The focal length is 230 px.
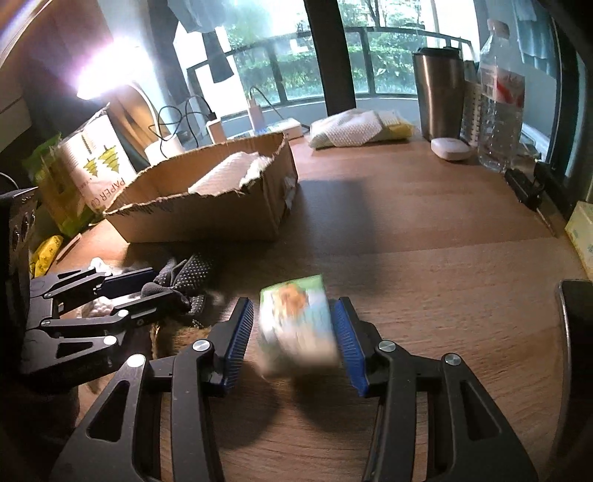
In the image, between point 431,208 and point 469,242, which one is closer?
point 469,242

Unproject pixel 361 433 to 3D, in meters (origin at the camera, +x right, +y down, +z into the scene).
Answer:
(0.040, 0.113, 0.095)

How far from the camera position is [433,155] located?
0.280 m

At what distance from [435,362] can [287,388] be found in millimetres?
97

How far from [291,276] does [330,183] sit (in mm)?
142

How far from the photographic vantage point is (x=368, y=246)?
194 millimetres

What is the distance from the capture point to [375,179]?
10.37 inches

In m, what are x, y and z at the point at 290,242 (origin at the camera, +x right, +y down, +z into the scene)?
(-0.003, 0.000, 0.219)

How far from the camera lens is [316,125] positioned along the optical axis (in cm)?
40.2

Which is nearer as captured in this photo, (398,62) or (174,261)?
(174,261)

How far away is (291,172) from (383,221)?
122 mm

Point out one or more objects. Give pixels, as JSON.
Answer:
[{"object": "white bag", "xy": [95, 167]}]

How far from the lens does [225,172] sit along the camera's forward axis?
25.8 centimetres

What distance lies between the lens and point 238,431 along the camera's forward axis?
0.108m

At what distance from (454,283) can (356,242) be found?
9.6 cm

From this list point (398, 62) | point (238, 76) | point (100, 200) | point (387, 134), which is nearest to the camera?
point (387, 134)

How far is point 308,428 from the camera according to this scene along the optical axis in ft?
0.342

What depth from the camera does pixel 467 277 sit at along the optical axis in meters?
0.144
